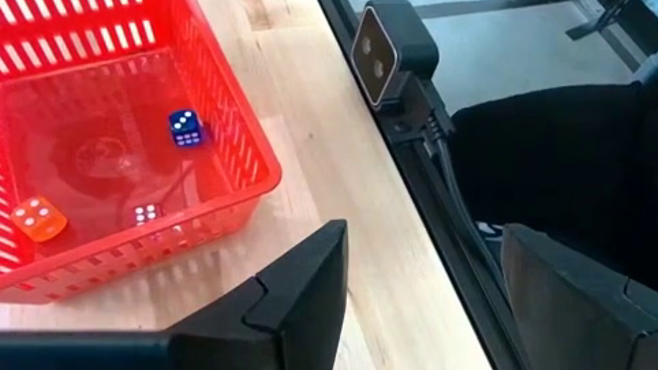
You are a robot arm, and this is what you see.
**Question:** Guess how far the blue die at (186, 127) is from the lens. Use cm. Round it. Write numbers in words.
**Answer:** twenty-two centimetres

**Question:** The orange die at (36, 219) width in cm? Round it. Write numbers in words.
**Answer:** two centimetres

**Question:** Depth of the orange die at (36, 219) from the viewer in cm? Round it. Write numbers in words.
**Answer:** eighteen centimetres

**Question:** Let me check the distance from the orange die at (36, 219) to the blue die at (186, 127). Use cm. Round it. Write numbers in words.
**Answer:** seven centimetres

